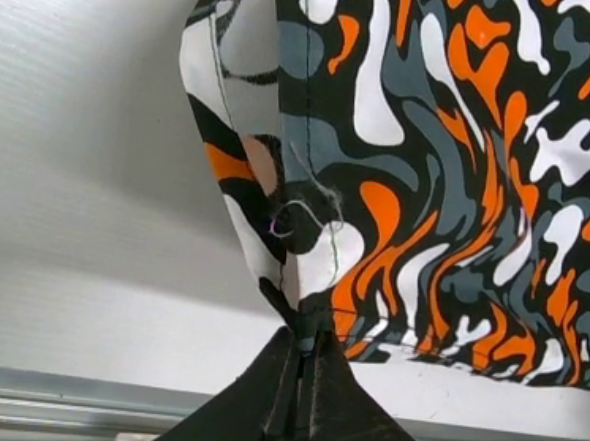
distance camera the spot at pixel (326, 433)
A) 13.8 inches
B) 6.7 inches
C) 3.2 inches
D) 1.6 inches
C)
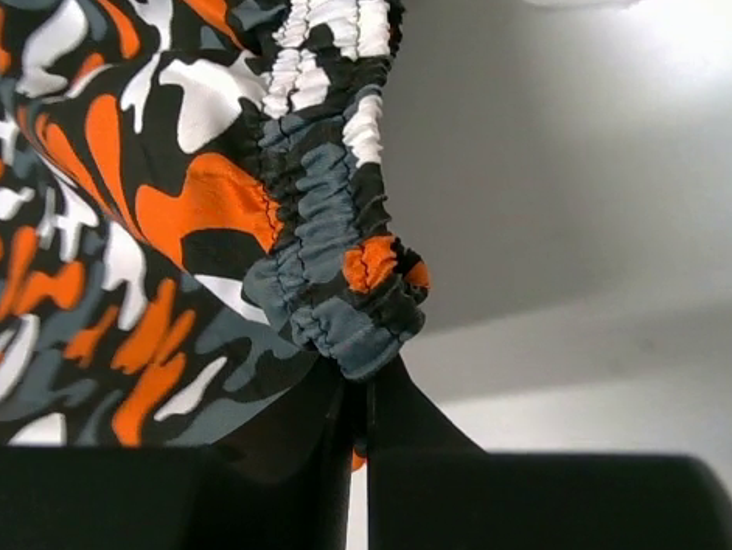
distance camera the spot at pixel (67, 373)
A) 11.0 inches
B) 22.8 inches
A)
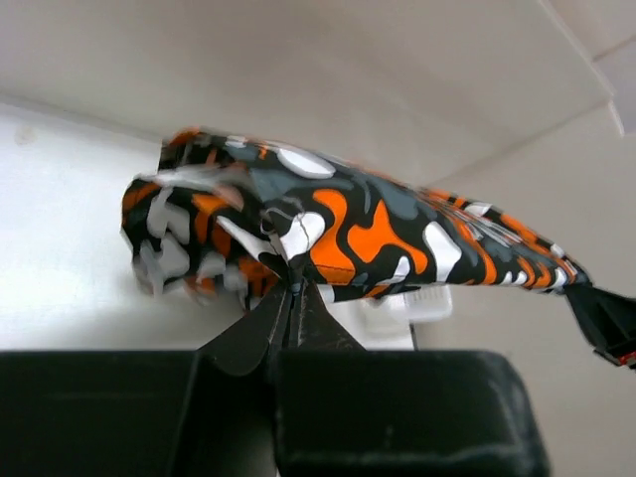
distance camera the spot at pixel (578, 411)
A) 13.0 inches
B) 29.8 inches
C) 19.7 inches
B)
